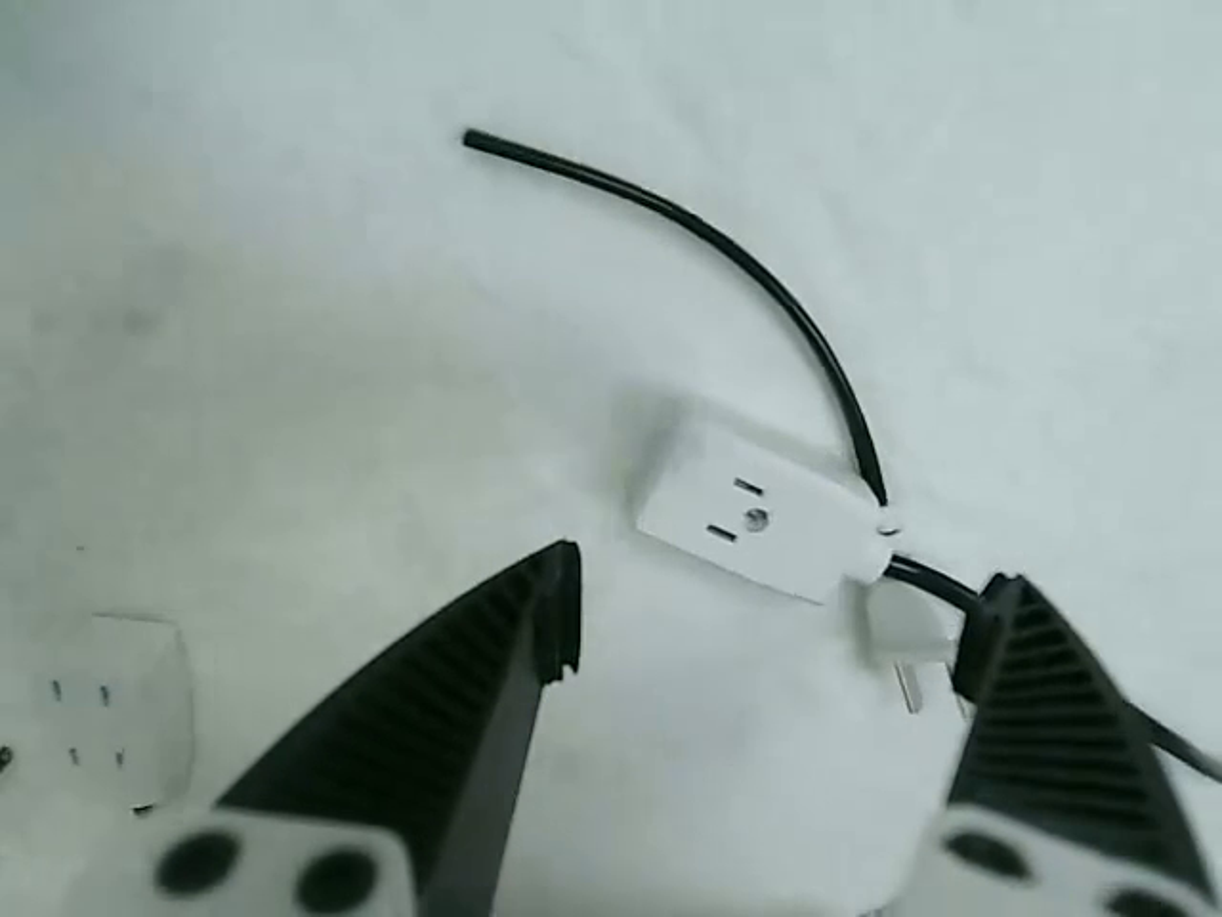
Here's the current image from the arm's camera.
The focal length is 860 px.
how wide would u say the white plastic outlet socket seen at (739,497) is
[centimeters] Round it. Use a full sentence.
The breadth of the white plastic outlet socket seen at (739,497) is about 3 cm.
length the white plastic outlet socket seen at (739,497) please
[centimeters] Round it. Use a full sentence.
From one end to the other, the white plastic outlet socket seen at (739,497) is roughly 6 cm.
The white plastic outlet socket seen at (739,497) is how far from the camera? [centimeters] Round it. Use a full sentence.
The camera depth at the white plastic outlet socket seen at (739,497) is 19 cm.
